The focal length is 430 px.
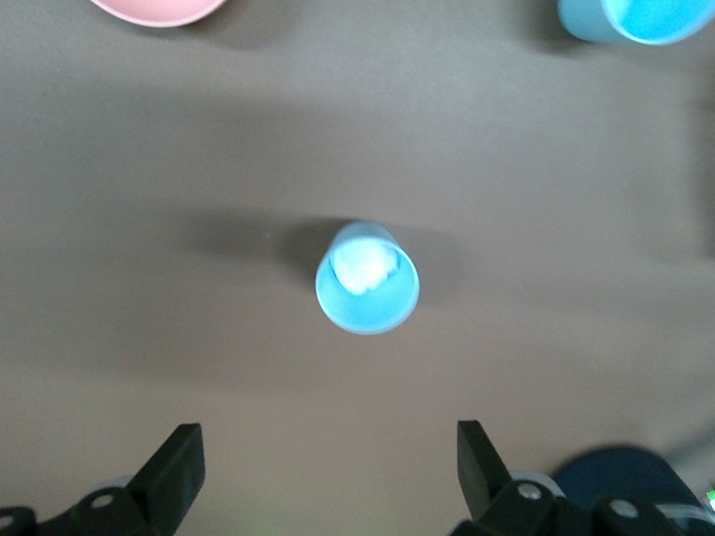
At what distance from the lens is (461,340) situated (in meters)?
0.435

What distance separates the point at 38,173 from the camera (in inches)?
14.30

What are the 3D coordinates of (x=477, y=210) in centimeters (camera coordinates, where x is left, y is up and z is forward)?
(-10.4, 5.3, 38.3)

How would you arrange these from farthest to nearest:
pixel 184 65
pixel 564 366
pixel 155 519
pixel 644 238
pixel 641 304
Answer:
pixel 564 366
pixel 641 304
pixel 644 238
pixel 184 65
pixel 155 519

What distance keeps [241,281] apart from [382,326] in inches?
5.85

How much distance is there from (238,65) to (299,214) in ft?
0.419

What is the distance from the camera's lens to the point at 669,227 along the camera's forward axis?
392 mm

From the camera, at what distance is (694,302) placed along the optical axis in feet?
1.388

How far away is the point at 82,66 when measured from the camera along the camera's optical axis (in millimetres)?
333

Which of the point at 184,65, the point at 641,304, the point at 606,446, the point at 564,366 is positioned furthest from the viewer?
the point at 606,446

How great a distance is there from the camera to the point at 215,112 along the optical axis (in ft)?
1.140

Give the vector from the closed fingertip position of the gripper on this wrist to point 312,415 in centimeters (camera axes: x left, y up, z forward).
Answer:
(4.1, -9.9, 30.4)

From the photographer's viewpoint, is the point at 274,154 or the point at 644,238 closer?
the point at 274,154

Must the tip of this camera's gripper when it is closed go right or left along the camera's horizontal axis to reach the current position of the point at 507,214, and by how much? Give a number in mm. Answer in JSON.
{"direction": "right", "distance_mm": 143}

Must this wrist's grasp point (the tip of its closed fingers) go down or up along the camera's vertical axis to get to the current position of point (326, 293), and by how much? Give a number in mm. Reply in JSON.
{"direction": "up", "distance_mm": 41}

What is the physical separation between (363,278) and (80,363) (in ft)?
1.002

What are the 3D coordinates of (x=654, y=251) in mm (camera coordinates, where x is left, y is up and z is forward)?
(-276, 17, 402)

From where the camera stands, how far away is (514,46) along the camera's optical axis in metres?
0.333

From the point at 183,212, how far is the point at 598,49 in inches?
14.39

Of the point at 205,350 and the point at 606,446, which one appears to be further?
the point at 606,446

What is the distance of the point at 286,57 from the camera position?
13.12 inches

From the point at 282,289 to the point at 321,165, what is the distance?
0.402ft

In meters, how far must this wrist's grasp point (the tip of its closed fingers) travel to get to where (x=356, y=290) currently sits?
0.228

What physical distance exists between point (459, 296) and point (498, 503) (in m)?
0.323

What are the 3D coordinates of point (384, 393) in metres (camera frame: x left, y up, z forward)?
(-0.026, -0.131, 0.458)

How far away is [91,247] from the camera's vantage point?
1.277ft
